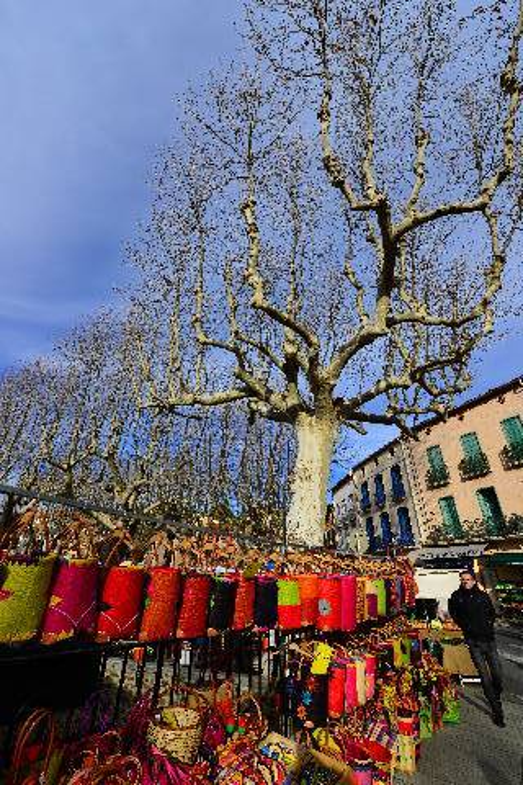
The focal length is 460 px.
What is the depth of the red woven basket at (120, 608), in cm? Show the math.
Edges: (127, 566), (115, 640)
True size ≈ 39.0 cm
Size in pixels = sqrt((127 - 115)^2 + (640 - 566)^2) = 75 px
Depth = focal length * true size / size in pixels = 460 * 39.0 / 75 = 239.2 cm
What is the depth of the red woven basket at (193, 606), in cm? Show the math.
Edges: (199, 574), (189, 639)
True size ≈ 40.2 cm
Size in pixels = sqrt((199 - 189)^2 + (639 - 574)^2) = 66 px
Depth = focal length * true size / size in pixels = 460 * 40.2 / 66 = 280.2 cm
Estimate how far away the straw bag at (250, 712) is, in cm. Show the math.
Edges: (252, 693), (252, 738)
True size ≈ 31.4 cm
Size in pixels = 738 - 693 = 45 px
Depth = focal length * true size / size in pixels = 460 * 31.4 / 45 = 321.0 cm
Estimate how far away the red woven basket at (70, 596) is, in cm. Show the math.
Edges: (78, 560), (66, 639)
True size ≈ 38.0 cm
Size in pixels = sqrt((78 - 66)^2 + (639 - 560)^2) = 80 px
Depth = focal length * true size / size in pixels = 460 * 38.0 / 80 = 218.5 cm
